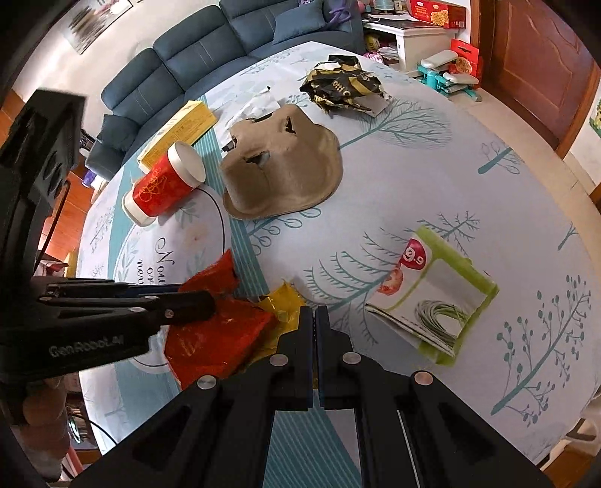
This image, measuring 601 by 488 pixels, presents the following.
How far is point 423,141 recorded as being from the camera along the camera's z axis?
0.514 ft

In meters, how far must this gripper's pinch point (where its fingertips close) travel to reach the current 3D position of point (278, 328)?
0.023

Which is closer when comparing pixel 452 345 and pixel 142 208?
pixel 452 345

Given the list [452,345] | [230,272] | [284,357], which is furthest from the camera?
[230,272]

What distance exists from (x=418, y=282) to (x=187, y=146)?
23.5 centimetres

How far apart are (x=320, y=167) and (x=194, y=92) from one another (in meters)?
1.574

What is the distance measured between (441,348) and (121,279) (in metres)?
0.316

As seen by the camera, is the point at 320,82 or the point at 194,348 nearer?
the point at 194,348

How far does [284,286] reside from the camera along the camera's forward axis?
0.459ft

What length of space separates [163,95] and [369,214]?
76.87 inches

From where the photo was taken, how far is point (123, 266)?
0.212 meters

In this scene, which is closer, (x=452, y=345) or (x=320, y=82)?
(x=452, y=345)

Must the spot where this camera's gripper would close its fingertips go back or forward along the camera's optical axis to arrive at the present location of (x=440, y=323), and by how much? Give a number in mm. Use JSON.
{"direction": "back", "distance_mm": 21}

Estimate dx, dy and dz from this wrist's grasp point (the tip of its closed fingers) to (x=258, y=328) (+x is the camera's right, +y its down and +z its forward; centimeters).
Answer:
(-3.3, 0.6, 0.2)

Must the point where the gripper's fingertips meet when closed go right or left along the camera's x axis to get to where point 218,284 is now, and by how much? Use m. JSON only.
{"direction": "left", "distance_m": 0.062}

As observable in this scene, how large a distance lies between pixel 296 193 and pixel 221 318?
97 mm

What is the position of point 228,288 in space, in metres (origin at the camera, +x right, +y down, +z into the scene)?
(-0.056, 0.020, 0.146)

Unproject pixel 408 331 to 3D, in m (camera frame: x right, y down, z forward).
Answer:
(0.052, 0.040, 0.112)

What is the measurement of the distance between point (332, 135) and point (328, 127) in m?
0.020

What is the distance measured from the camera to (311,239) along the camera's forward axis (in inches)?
5.99

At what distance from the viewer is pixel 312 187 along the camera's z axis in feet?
0.509

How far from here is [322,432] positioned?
0.352 ft

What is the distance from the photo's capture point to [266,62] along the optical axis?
30.7 centimetres

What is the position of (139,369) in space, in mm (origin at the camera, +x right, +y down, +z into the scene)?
(-167, 108, 157)

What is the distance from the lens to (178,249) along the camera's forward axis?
18.7 cm

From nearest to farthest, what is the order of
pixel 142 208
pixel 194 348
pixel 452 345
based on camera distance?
pixel 452 345 < pixel 194 348 < pixel 142 208

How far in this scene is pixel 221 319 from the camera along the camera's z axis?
0.439ft
